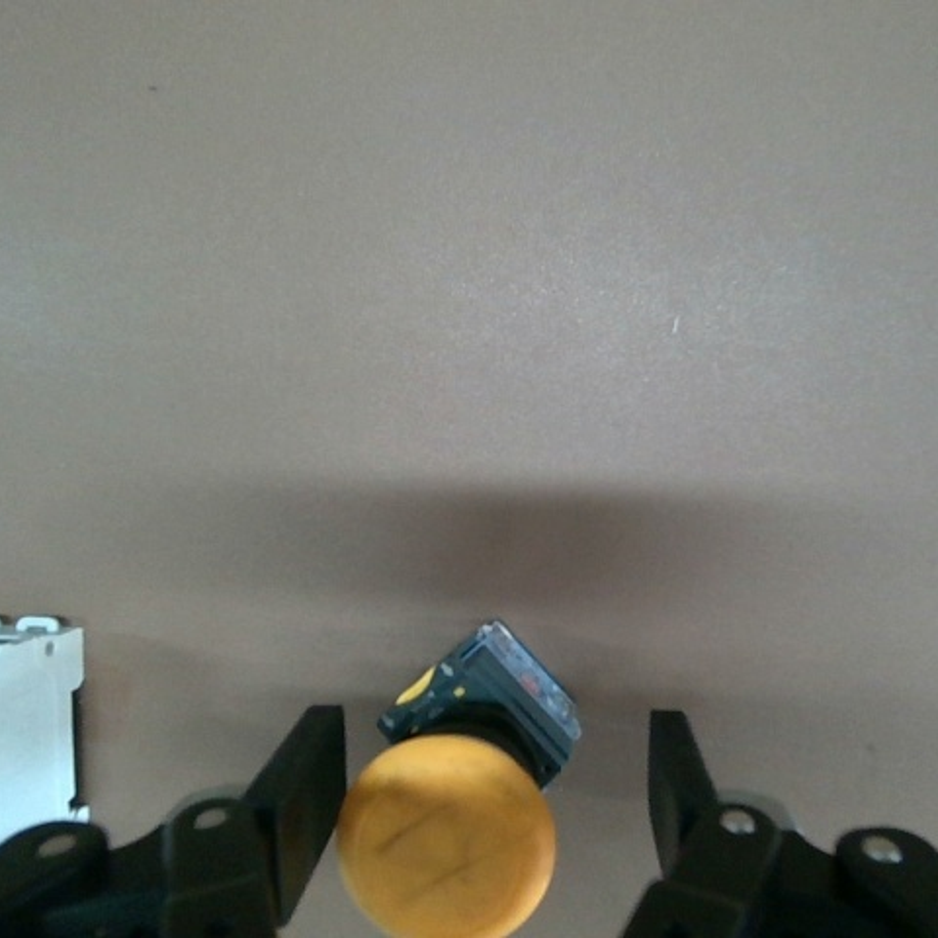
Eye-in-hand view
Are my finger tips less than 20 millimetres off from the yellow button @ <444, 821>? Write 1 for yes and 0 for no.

0

